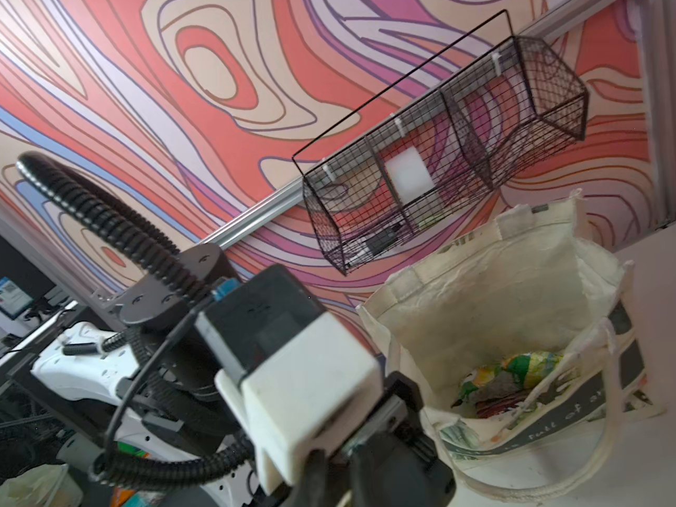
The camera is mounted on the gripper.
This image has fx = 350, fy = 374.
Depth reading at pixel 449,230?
Seen from the camera, pixel 449,230 lies at a depth of 66.7 cm.
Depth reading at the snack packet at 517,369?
Seen from the camera, the snack packet at 517,369 lies at a depth of 44.2 cm.
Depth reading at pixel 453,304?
Seen from the camera, pixel 453,304 lies at a depth of 47.4 cm.
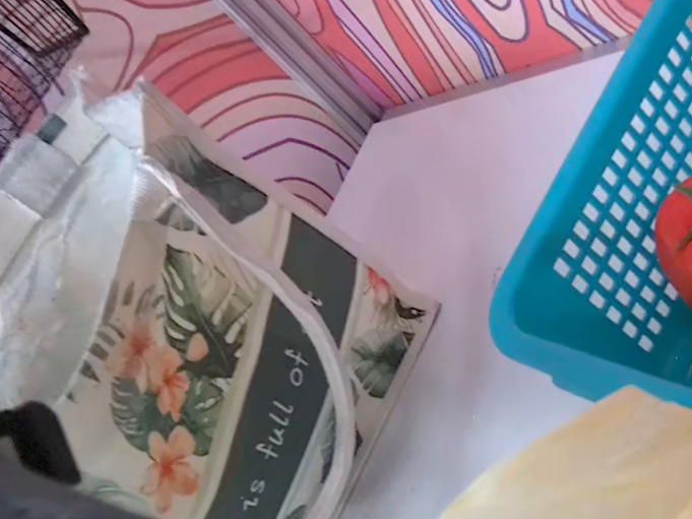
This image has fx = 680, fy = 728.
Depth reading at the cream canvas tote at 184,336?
Seen from the camera, the cream canvas tote at 184,336 lies at a depth of 40.8 cm.
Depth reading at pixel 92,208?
Seen from the camera, pixel 92,208 lies at a depth of 53.6 cm.
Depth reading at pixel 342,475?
Seen from the camera, pixel 342,475 lies at a depth of 39.8 cm.
